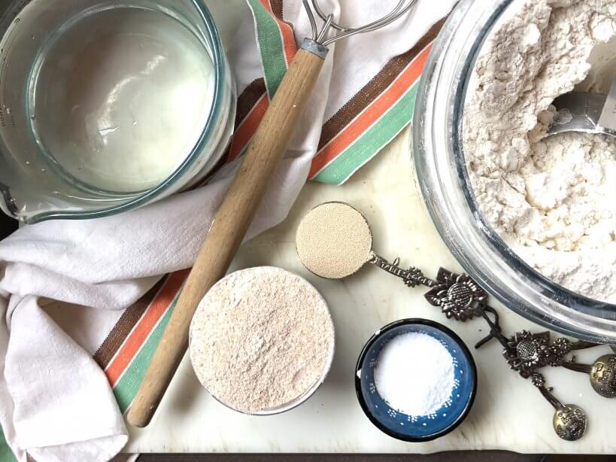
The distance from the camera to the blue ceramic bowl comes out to 57.0 cm.
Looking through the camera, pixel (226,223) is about 55.7 cm away.
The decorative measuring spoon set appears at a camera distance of 57.7 cm.
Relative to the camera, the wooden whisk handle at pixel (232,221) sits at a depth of 55.6 cm.
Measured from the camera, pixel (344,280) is 58.7 cm away.
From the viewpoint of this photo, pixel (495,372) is 58.4 cm away.
